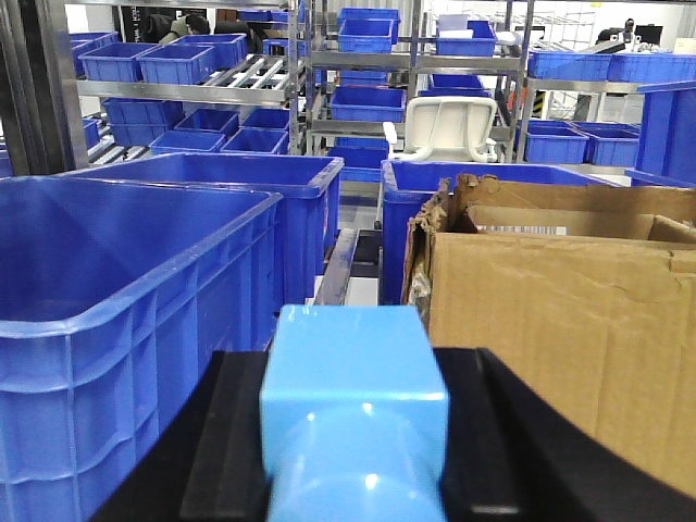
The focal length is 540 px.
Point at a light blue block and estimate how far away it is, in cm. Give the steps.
Position in the image: (350, 360)
Edges: (260, 413), (447, 413)
Apparent size = 447 - 260 = 187 px
Real size: about 2.9 cm
Depth = focal length * real size / apparent size = 540 * 2.9 / 187 = 8.4 cm
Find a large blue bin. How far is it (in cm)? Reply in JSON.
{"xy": [121, 295], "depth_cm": 26.6}
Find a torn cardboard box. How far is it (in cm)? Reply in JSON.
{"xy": [566, 295], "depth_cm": 32.3}
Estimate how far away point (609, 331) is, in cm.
32.2
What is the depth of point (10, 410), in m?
0.240
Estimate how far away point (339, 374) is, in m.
0.087
